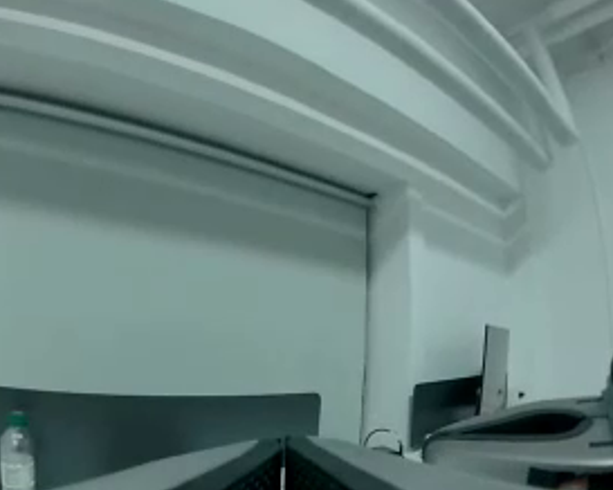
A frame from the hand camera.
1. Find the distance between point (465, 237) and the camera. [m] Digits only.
1.67
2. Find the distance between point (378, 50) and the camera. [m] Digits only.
1.36
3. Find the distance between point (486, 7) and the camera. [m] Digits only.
1.80
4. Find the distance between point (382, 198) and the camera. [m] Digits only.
1.51
